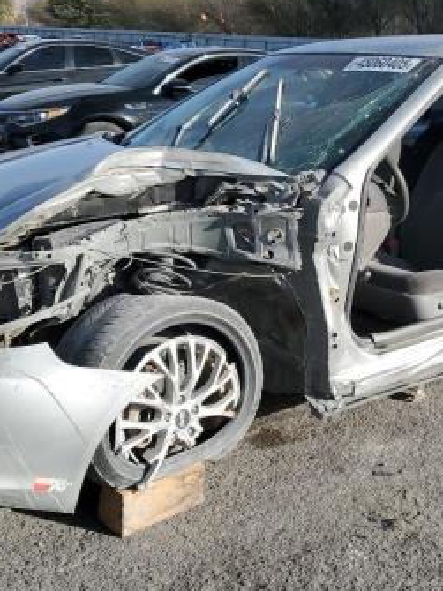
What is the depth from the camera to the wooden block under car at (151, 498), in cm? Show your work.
Edge pixels: (96, 515), (204, 490)
Physical span parallel to the image plane ≈ 38.7 cm
Span in the image = √((204 − 96)² + (515 − 490)²) = 111 px
Focal length ≈ 890 px
Distance from the camera = focal length × physical span / span in the image = 890 × 38.7 / 111 = 310.3 cm
